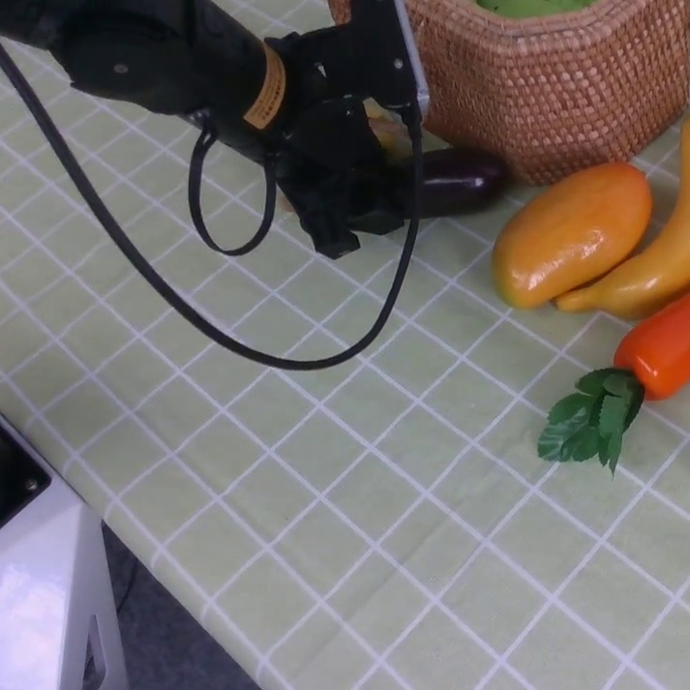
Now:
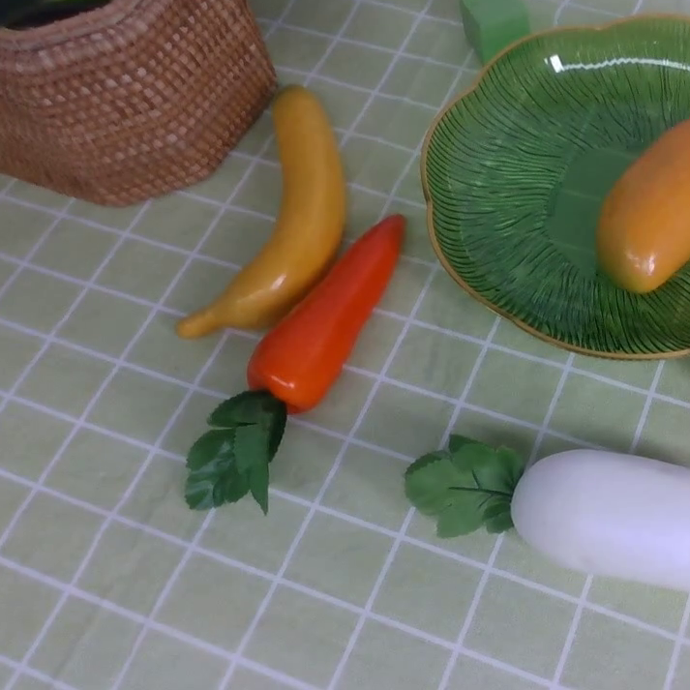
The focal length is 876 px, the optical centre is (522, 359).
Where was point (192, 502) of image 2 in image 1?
[541, 451]
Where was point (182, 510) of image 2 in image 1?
[532, 455]
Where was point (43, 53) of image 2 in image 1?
[521, 40]
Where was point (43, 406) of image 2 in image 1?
[435, 337]
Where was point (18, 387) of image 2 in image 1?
[419, 316]
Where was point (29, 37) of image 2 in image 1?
[515, 24]
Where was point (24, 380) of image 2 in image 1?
[424, 311]
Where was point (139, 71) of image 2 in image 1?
[592, 70]
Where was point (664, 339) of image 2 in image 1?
out of view
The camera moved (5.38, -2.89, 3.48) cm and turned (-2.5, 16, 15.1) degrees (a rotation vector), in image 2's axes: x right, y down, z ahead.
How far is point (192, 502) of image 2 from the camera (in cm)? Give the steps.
In image 1: (541, 451)
Lens distortion: small
Corrected for the turn = (541, 451) rotated by (2.5, -16, -15.1) degrees = (314, 439)
Disparity in x = 314 - 192 = 122 px
Pixels from centre = 314 - 522 = -208 px
Depth = (focal length · move right - pixels from centre · move ahead) / disparity = (876 · 5.38 - (-208) · 3.48) / 122 = (4712.88 - (-723.84)) / 122 = 5436.72 / 122 = 44.6 cm
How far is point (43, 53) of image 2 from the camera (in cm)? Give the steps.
In image 1: (521, 40)
Lens distortion: small
Corrected for the turn = (521, 40) rotated by (2.5, -16, -15.1) degrees = (174, 23)
Disparity in x = 174 - 43 = 131 px
Pixels from centre = 174 - 522 = -348 px
Depth = (focal length · move right - pixels from centre · move ahead) / disparity = (876 · 5.38 - (-348) · 3.48) / 131 = (4712.88 - (-1211.04)) / 131 = 5923.92 / 131 = 45.2 cm
